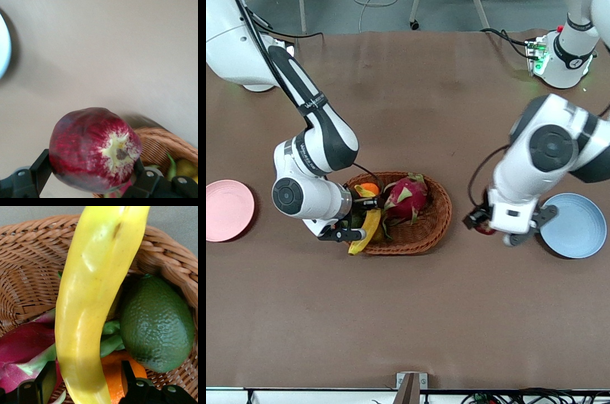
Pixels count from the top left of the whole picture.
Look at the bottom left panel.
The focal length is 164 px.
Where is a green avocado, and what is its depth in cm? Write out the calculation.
Location: (157, 324)
Edges: (126, 296), (187, 357)
Apparent span = sqrt((187 - 126)^2 + (357 - 296)^2) = 86 px
True span: about 7.0 cm
Distance = focal length * true span / apparent span = 164 * 7.0 / 86 = 13.3 cm
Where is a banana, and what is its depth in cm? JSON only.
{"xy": [93, 303], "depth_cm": 10.4}
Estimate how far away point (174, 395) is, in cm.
9.7
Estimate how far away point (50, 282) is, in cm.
22.1
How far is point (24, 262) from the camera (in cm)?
20.2
